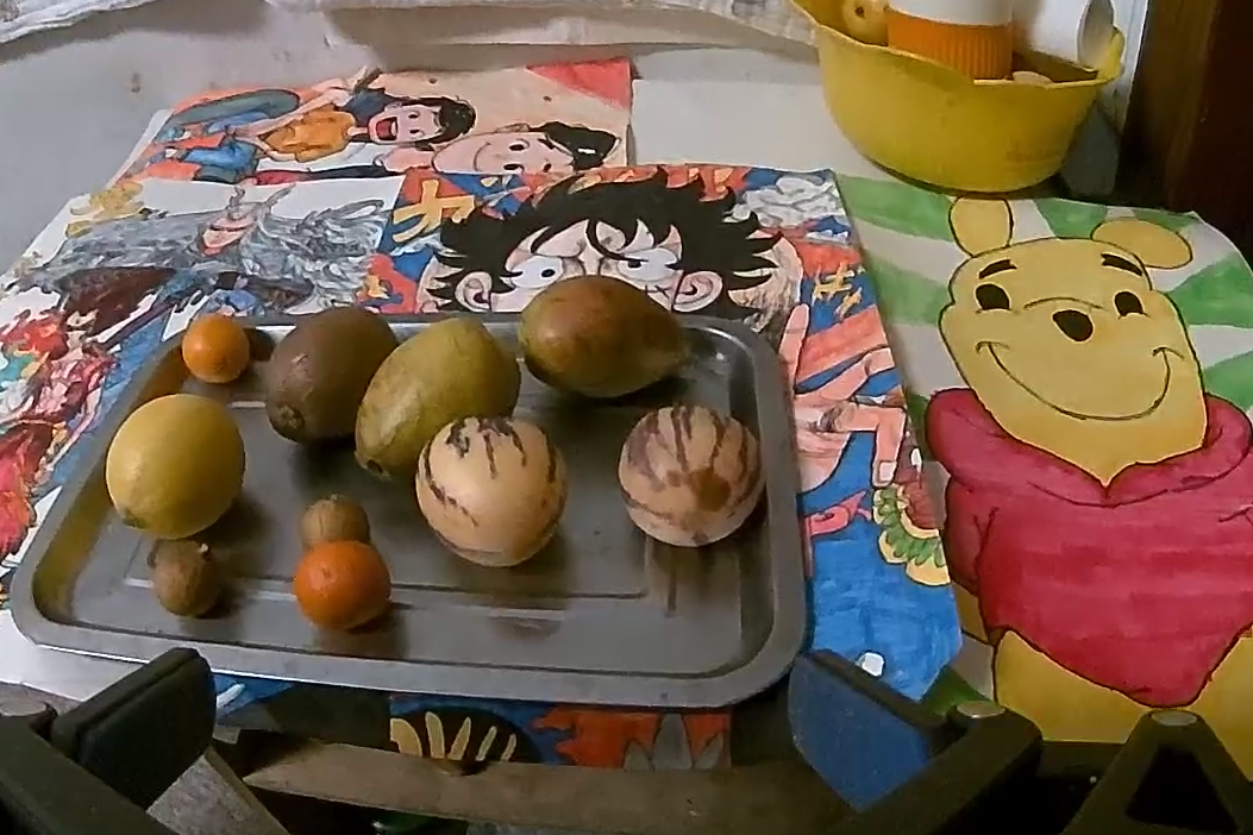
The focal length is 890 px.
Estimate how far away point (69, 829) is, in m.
0.064
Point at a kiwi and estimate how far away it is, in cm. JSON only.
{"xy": [332, 375], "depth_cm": 36.1}
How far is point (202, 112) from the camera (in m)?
0.666
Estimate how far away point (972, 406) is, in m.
0.359
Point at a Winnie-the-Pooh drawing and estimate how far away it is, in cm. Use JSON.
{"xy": [1123, 458], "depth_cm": 32.7}
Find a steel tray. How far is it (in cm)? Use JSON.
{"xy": [612, 636], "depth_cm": 30.1}
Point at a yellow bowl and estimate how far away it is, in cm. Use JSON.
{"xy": [945, 125], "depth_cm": 43.0}
